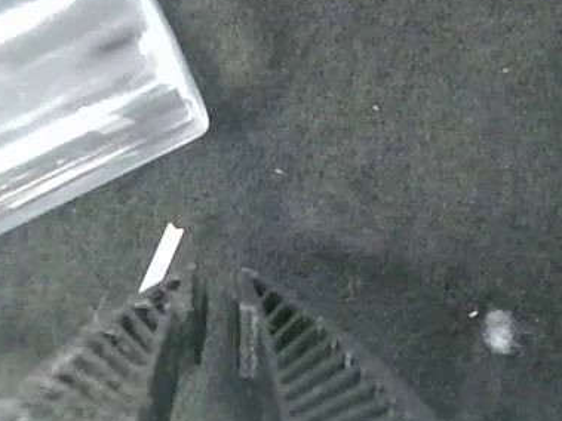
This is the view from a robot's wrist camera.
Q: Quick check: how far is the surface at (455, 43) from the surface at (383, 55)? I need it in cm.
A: 1.5 cm
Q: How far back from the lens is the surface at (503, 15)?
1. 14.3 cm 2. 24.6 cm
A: 1. 14.3 cm
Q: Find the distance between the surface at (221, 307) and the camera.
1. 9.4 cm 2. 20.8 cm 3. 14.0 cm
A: 3. 14.0 cm
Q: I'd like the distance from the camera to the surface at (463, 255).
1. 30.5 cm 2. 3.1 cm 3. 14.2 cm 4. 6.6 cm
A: 3. 14.2 cm
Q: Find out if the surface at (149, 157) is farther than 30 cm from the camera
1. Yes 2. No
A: 2. No
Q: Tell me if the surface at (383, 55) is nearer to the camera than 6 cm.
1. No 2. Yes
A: 1. No
